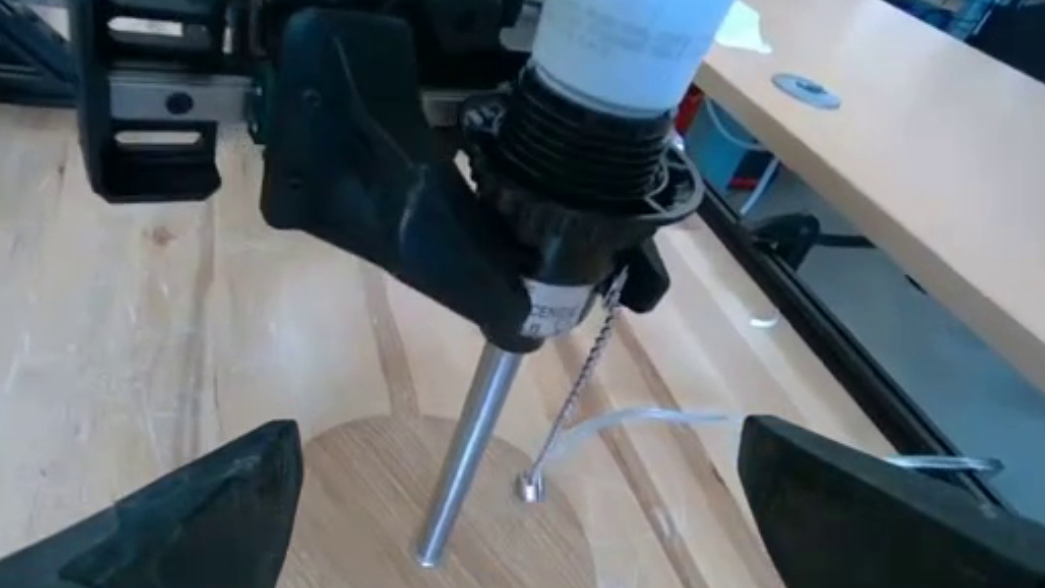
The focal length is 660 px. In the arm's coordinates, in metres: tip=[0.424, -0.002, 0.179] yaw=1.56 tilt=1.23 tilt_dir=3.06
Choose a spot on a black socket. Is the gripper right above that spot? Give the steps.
Black socket: at (578, 159)
Going straight down, the gripper lands: below the picture
Gap right in the picture ~ 0.009 m
Gap up in the picture ~ 0.057 m
Picture right, in the arm's axes = (cos(yaw), sin(yaw)) = (cos(1.56), sin(1.56)) = (0.011, 1.000)
Picture up, in the arm's axes = (-sin(yaw), cos(yaw)) = (-1.000, 0.011)
Move = gap right * picture right + gap up * picture up = 0.009 * (0.011, 1.000) + 0.057 * (-1.000, 0.011) = (-0.057, 0.010) m
Goal = tip + move = (0.424, -0.002) + (-0.057, 0.010) = (0.367, 0.008) m
Length of the move = sqrt((-0.057)**2 + 0.010**2) = 0.058 m
Lined up (within 0.02 m)? 0.058 >= 0.02, so no
